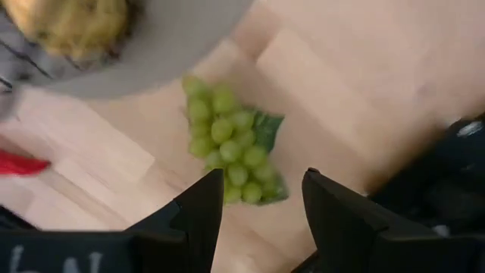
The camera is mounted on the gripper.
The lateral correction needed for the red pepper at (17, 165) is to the left.
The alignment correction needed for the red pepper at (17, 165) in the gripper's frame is 26.0 centimeters to the left and 7.1 centimeters down.
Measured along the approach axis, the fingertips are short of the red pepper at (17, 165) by 14.4 centimeters.
